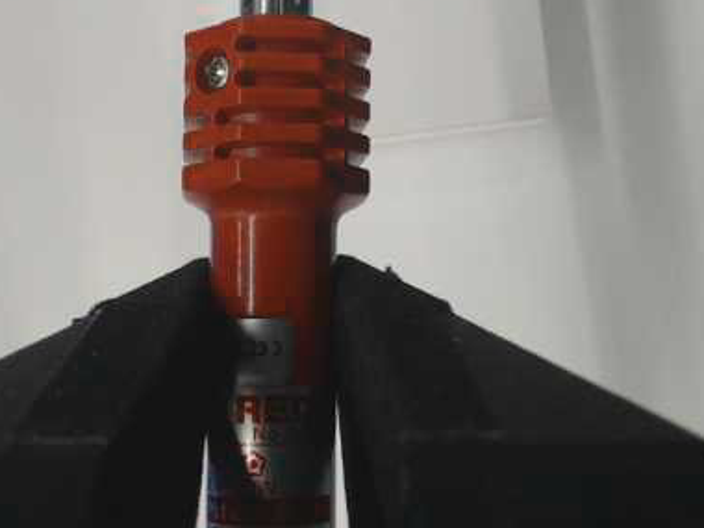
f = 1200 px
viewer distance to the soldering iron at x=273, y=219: 149 mm
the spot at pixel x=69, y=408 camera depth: 91 mm
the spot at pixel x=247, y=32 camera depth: 146 mm
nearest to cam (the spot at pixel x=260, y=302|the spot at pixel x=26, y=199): The spot at pixel x=260, y=302
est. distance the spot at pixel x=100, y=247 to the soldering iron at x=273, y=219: 137 mm
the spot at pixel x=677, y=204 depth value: 275 mm
